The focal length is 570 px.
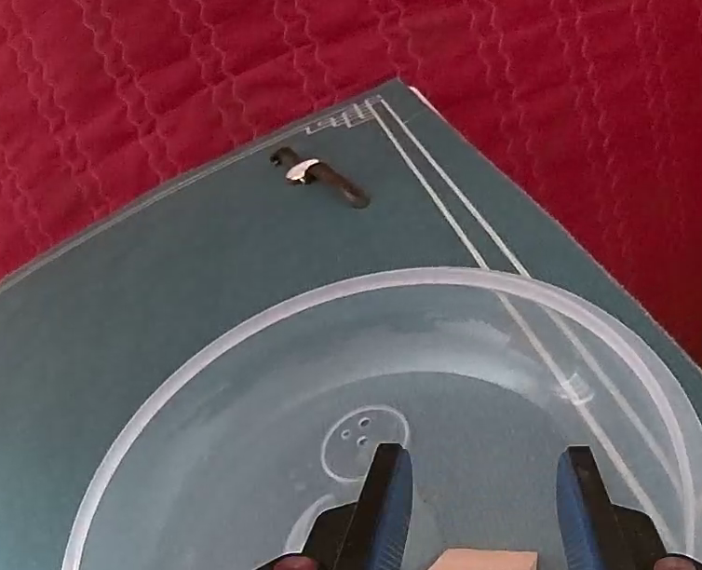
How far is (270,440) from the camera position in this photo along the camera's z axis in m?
0.237

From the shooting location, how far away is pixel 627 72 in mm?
612

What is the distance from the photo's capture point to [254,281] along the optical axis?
1.190 feet

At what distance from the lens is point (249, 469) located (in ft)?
0.755

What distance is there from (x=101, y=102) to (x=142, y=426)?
0.490 metres

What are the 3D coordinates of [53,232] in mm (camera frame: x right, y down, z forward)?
(-376, -67, 650)

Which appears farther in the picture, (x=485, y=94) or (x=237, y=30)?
(x=485, y=94)

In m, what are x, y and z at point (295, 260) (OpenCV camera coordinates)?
(-0.035, -0.016, 0.364)

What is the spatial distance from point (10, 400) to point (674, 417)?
43.6 cm

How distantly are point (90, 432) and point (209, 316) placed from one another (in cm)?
10.3

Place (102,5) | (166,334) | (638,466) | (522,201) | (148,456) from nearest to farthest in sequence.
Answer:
(638,466) < (148,456) < (522,201) < (166,334) < (102,5)

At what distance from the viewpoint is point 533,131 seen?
64.3 centimetres

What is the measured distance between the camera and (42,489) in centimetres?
28.3

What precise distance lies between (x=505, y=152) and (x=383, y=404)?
0.500m

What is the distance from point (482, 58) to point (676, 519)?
56.6 centimetres

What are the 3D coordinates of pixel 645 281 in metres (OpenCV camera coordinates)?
(0.426, -0.008, 0.760)

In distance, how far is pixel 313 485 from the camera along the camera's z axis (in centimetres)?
21.1

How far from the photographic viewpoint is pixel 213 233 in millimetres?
455

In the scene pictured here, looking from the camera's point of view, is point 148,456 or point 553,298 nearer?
point 553,298

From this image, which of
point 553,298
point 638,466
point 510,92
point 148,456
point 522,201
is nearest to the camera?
point 638,466

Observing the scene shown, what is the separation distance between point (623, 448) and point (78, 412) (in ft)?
1.017

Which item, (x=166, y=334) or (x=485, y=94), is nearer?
(x=166, y=334)

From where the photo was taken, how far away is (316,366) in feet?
0.817
